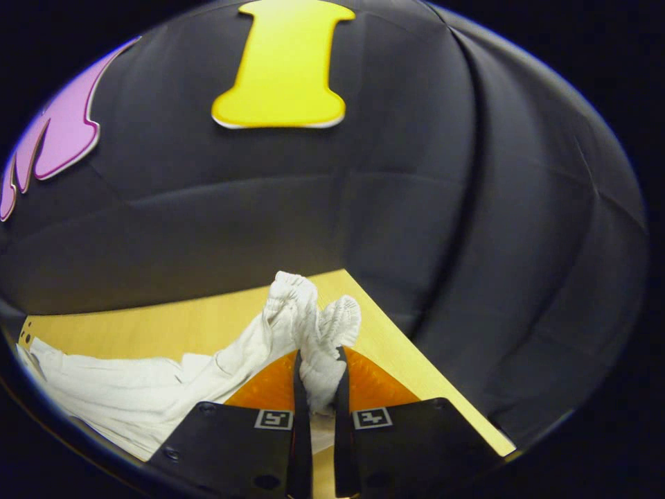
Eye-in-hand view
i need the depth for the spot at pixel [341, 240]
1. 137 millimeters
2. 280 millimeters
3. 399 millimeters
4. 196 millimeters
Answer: 3
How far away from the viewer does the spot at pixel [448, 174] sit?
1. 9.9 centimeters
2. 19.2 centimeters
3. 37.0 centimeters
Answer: 3
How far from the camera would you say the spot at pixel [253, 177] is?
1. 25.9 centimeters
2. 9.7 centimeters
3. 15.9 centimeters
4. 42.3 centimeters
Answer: 1
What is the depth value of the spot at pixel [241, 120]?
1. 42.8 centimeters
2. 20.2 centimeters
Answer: 2
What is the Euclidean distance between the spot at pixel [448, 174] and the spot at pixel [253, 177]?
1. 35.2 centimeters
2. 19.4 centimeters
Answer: 1
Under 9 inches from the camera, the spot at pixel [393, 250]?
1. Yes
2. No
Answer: 2
